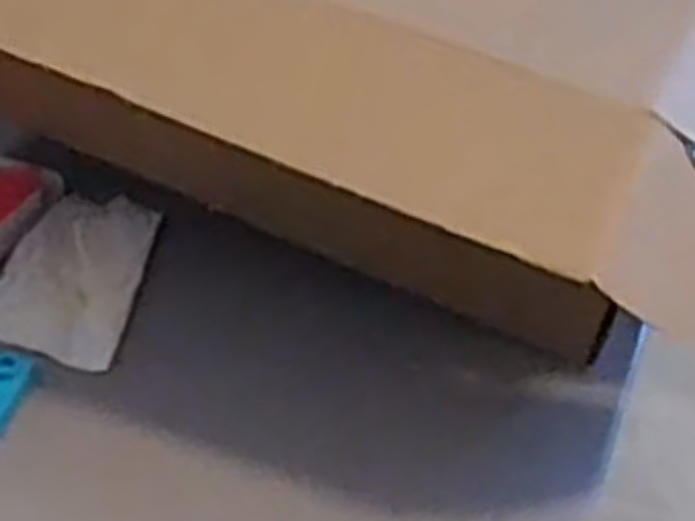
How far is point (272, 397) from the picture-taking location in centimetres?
50.5

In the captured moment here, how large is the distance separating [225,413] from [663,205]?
18.7 centimetres

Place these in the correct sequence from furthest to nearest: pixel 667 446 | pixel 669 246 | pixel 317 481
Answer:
pixel 667 446, pixel 317 481, pixel 669 246

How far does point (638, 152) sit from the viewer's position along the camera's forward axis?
42.6cm

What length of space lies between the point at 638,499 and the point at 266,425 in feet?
1.336

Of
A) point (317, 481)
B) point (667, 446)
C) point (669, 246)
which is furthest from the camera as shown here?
point (667, 446)

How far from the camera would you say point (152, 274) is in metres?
0.526

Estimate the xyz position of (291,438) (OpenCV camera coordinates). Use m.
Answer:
(-0.021, 0.069, 0.499)

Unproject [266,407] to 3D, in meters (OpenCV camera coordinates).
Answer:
(-0.031, 0.057, 0.502)

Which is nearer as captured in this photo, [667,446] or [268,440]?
[268,440]

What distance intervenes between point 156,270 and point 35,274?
0.048m

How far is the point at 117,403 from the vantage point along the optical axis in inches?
19.28

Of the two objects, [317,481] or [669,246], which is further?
[317,481]

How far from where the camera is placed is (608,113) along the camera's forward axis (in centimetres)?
43.0

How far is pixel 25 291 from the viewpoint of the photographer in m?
0.515

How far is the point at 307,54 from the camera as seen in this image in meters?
0.463

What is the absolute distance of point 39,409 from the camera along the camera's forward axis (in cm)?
48.1

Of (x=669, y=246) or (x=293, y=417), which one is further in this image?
(x=293, y=417)

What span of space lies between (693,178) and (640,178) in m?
0.019

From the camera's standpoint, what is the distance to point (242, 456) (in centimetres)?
49.4

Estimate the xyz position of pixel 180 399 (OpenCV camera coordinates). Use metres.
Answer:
(-0.064, 0.053, 0.497)

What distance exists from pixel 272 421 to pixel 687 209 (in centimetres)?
18.1

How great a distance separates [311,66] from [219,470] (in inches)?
6.19
